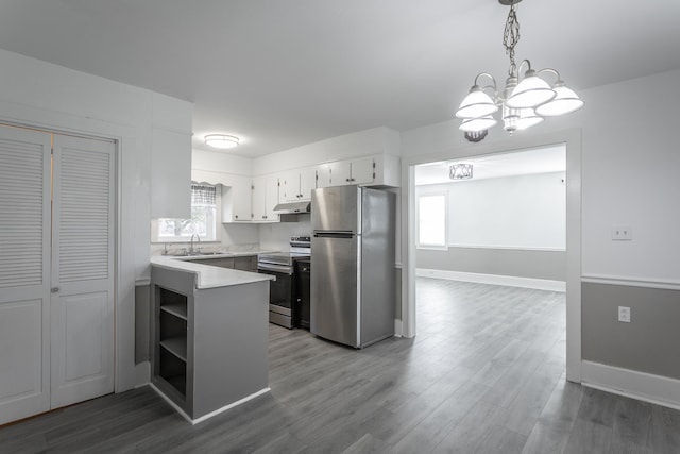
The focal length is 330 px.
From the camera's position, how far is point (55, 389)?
8.04 ft

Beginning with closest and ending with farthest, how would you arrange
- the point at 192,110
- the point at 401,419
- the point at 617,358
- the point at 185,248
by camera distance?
the point at 401,419, the point at 617,358, the point at 192,110, the point at 185,248

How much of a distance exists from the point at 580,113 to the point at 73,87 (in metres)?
4.09

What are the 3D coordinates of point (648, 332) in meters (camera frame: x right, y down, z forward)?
(2.43, 0.83, 2.64)

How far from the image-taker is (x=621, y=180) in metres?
2.73

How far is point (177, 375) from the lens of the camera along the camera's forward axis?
2.82 meters

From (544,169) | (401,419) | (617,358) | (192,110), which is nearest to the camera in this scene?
(401,419)

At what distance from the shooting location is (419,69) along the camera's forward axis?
8.27 feet

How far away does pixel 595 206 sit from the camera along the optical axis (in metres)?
2.84

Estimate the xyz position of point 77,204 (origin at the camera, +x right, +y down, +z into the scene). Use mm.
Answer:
(-2002, -170, 2549)

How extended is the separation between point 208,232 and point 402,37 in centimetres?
440

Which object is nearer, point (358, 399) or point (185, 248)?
point (358, 399)

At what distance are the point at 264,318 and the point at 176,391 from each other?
81 cm

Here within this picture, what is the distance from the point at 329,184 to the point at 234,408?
2.79 m

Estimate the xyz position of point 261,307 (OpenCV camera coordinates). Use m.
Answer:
(-0.62, 0.64, 2.67)

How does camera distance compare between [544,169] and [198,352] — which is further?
[544,169]

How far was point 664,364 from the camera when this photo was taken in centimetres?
256

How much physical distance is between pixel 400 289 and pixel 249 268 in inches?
94.6

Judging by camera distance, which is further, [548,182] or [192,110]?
[548,182]

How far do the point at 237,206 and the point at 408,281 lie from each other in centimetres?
304

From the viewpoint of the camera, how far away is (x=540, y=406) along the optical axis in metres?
2.48

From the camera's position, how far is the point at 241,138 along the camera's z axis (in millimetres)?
4418

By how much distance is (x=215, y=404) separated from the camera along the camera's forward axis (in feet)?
7.80
